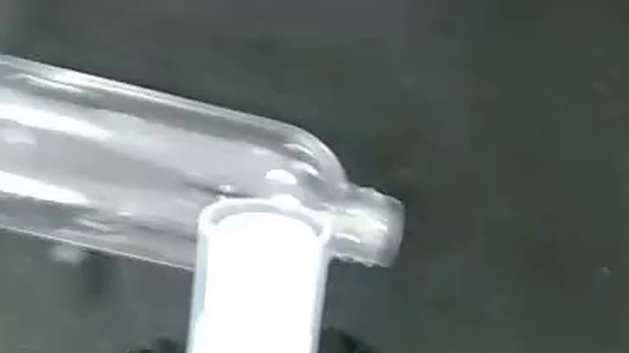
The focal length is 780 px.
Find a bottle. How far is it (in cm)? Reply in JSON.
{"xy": [57, 155], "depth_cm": 19.7}
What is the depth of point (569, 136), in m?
0.212
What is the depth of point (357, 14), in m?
0.200
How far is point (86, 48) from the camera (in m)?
0.205
